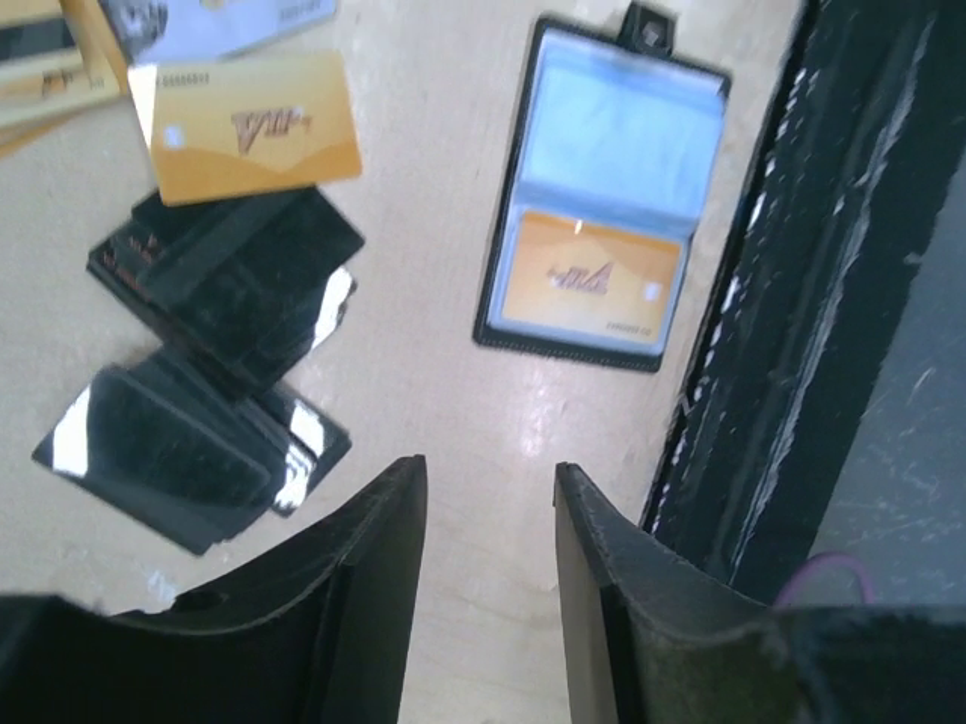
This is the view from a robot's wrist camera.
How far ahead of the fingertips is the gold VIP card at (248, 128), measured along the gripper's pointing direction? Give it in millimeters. Roughly 182 millimeters ahead of the tips.
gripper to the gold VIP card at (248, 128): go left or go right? Pretty sure it's left.
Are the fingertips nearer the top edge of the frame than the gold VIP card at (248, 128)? No.
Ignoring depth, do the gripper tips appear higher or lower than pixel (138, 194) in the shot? In the shot, the gripper tips appear lower than pixel (138, 194).
